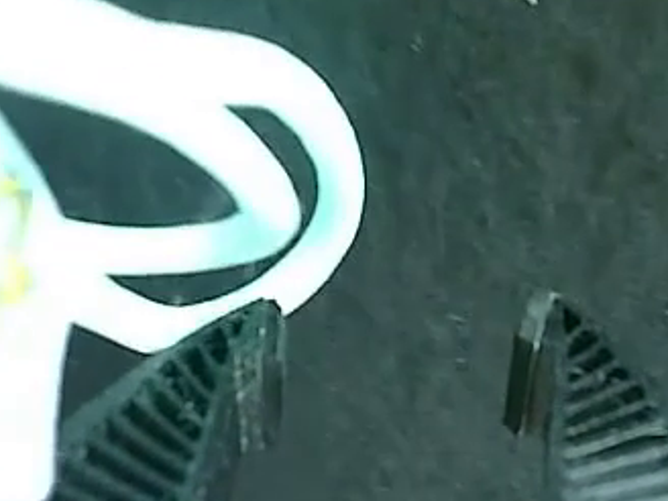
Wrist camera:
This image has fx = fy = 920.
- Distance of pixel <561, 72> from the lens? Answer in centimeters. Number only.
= 17.4
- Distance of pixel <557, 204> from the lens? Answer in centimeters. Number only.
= 17.5
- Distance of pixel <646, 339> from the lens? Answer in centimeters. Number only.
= 17.6
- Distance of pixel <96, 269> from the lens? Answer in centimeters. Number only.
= 16.9
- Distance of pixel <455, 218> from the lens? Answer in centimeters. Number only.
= 17.3
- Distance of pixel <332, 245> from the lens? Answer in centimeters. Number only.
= 17.2
